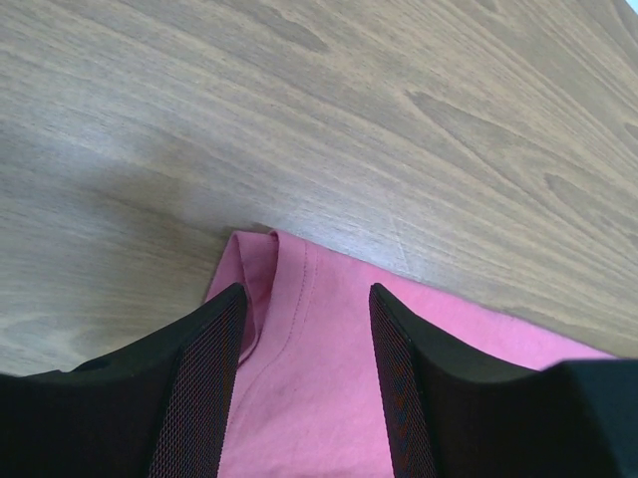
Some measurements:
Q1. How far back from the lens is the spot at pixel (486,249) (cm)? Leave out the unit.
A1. 25.5

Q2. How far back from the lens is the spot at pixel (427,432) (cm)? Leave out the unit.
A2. 7.1

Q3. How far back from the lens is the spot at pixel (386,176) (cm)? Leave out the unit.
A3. 21.5

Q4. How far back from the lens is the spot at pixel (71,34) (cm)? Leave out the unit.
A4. 14.9

